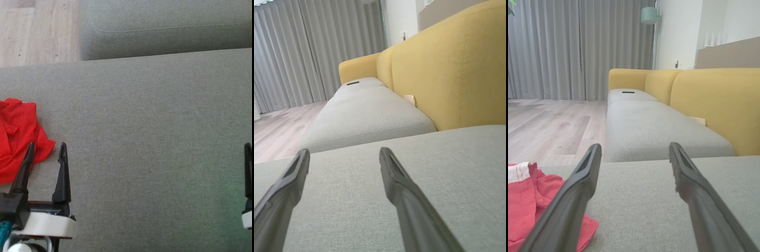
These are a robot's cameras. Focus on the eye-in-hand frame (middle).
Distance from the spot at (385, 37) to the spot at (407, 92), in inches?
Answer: 108.1 inches
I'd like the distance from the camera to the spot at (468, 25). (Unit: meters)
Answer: 0.553 meters
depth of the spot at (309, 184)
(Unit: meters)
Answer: 0.305 meters
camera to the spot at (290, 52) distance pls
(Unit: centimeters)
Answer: 332.2 centimeters
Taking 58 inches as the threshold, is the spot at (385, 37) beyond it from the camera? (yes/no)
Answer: yes
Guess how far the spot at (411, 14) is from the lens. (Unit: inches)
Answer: 73.1 inches
